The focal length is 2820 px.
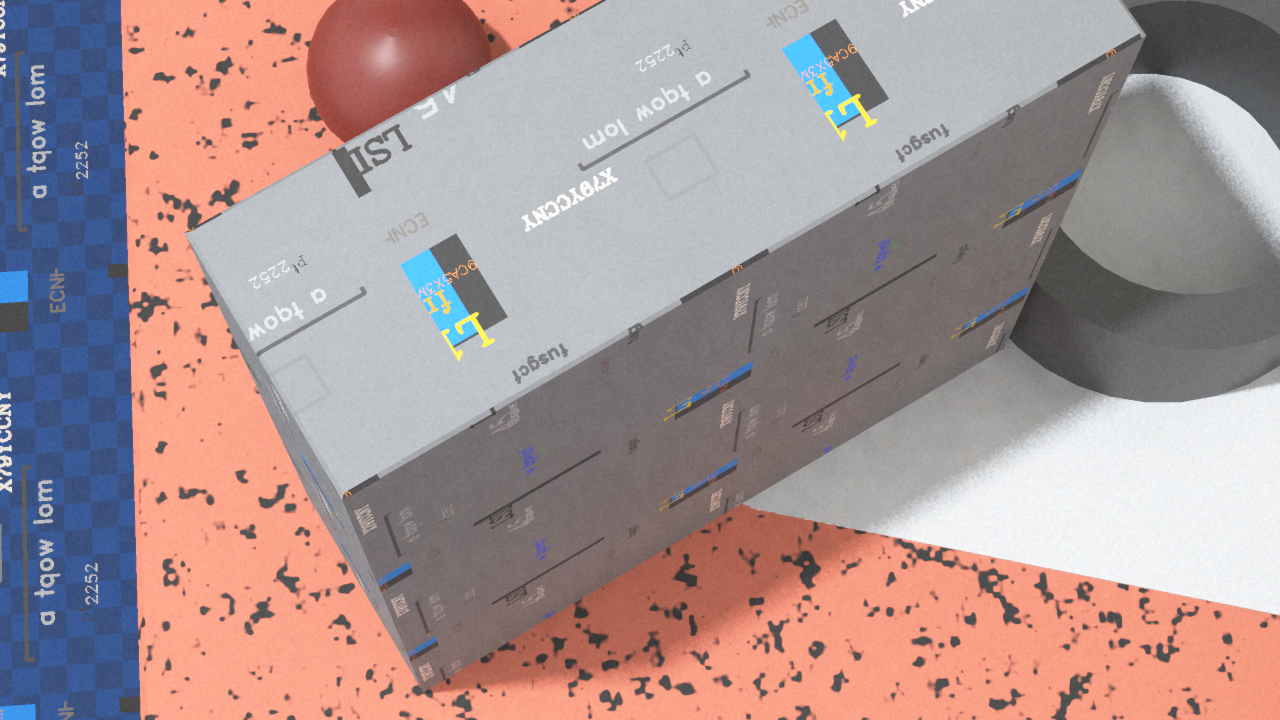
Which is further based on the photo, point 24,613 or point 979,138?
point 24,613

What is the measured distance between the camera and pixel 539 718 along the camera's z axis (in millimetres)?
694

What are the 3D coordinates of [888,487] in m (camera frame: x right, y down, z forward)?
(0.063, 0.032, 0.709)

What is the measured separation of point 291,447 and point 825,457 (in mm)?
158

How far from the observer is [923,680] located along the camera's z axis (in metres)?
0.70

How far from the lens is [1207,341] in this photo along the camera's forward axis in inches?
26.38

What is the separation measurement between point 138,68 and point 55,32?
1.05 m

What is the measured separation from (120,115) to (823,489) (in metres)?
1.11

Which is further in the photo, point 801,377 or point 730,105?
point 801,377

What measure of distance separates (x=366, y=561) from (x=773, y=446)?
0.14 m

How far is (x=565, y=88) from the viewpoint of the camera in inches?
20.37

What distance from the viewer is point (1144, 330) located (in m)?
0.67

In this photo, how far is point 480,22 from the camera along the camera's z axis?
0.71 meters

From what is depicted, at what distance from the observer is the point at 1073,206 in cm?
73.0

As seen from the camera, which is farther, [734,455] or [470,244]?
[734,455]

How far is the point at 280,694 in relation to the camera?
695 millimetres

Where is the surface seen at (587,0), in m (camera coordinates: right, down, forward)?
(-0.014, -0.095, 0.747)

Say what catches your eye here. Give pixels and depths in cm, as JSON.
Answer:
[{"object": "ball", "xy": [389, 58], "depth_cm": 69.2}]
